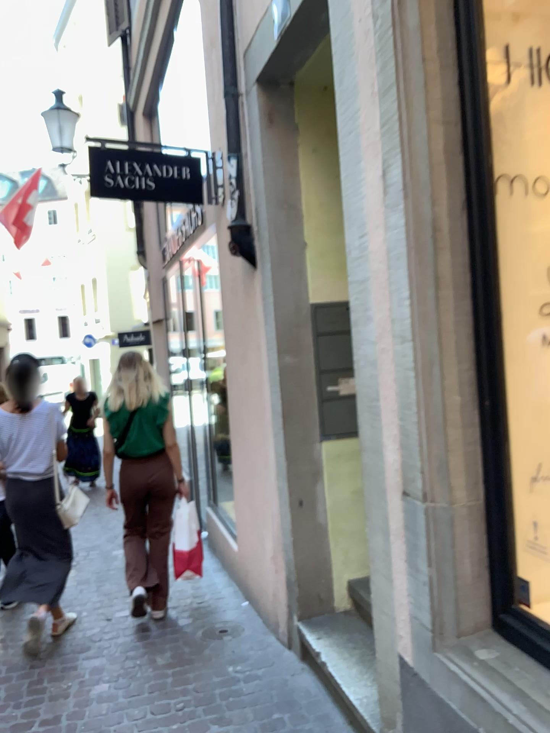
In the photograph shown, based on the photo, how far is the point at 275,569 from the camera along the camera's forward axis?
314cm

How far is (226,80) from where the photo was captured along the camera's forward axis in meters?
3.18

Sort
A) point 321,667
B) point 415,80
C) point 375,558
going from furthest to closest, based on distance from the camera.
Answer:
point 321,667, point 375,558, point 415,80

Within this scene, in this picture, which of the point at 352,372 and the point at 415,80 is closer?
the point at 415,80

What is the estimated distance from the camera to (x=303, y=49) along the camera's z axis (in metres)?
2.40

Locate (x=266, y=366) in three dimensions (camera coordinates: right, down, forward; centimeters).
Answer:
(-5, 1, 296)

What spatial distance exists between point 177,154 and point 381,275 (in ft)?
7.62

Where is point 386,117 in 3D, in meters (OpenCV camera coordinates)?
(0.29, -0.66, 1.63)

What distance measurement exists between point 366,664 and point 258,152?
236cm

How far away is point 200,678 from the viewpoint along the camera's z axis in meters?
2.87

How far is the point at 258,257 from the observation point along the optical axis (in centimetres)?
309

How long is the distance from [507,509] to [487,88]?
111 centimetres

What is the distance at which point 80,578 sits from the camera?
455cm

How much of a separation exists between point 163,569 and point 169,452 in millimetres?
720

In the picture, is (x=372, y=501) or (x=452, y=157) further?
(x=372, y=501)

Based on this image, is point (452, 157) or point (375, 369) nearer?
point (452, 157)

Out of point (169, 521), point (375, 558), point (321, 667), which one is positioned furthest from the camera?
point (169, 521)

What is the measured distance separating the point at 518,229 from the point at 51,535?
2997mm

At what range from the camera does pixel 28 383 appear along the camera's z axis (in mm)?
3471

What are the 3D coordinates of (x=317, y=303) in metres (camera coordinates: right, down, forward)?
(0.21, -0.30, 3.02)

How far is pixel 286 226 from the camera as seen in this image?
293cm

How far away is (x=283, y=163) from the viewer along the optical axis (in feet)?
9.58

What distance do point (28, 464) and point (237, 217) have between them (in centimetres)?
180
